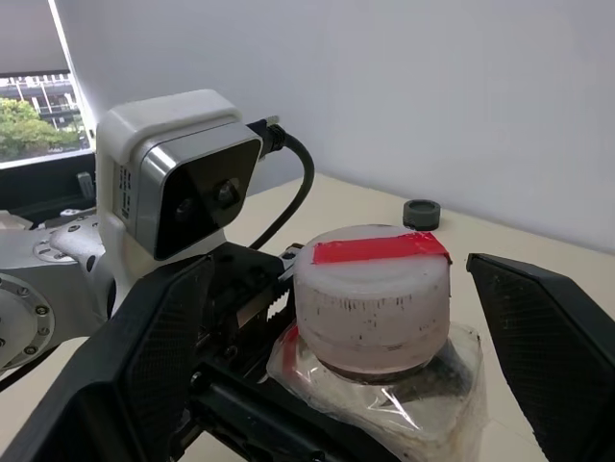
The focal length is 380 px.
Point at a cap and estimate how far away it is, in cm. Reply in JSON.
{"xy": [373, 290], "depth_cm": 8.2}
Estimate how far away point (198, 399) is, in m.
0.110
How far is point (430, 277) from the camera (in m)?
0.086
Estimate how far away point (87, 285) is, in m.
0.172
